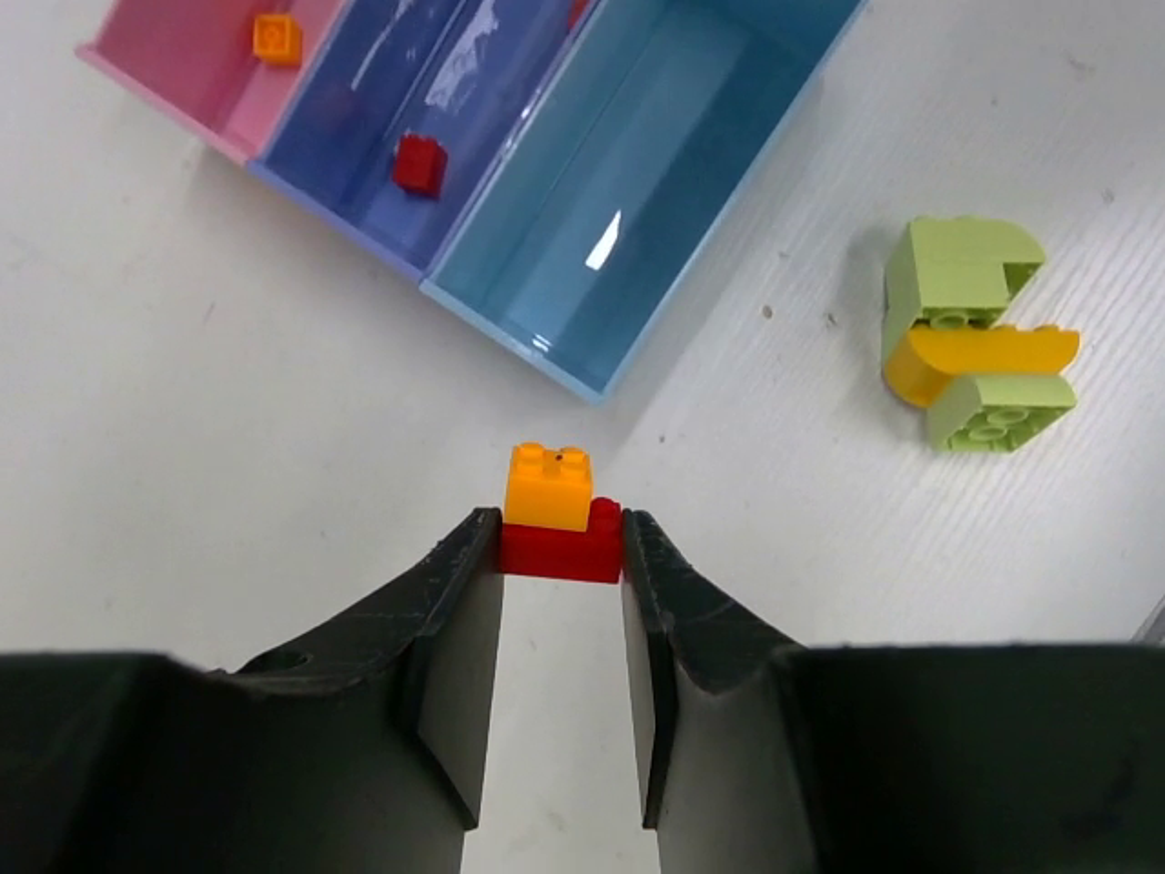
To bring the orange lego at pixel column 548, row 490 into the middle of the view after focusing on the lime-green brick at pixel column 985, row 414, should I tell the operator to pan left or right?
left

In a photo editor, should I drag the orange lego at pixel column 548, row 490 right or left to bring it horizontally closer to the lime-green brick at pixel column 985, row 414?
right

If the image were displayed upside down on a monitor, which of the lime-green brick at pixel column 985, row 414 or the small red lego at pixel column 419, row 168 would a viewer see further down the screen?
the small red lego

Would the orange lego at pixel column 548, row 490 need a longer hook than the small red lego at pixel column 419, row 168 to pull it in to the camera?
no

